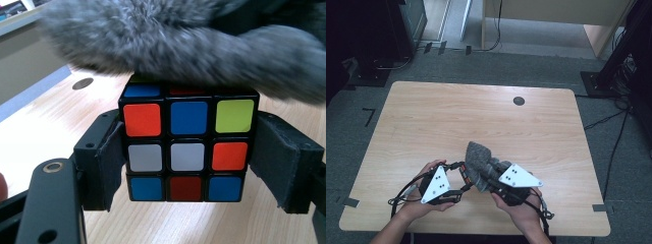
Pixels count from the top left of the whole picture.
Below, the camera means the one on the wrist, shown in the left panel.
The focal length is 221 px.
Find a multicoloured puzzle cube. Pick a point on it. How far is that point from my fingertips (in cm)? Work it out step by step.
Where the fingertips would meet: pixel (183, 134), depth ≈ 11.2 cm
Multicoloured puzzle cube: pixel (185, 147), depth ≈ 9.7 cm
Forward = object depth - fingertip depth = 9.7 - 11.2 = -1.5 cm
Right of the fingertips ≈ -0.1 cm
Down from the fingertips ≈ 0.5 cm
Distance = sqrt(forward^2 + right^2 + down^2) = sqrt((-1.5)^2 + (-0.1)^2 + 0.5^2) = 1.6 cm
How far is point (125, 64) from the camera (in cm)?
10.6
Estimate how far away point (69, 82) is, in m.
0.509
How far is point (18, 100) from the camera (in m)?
1.471
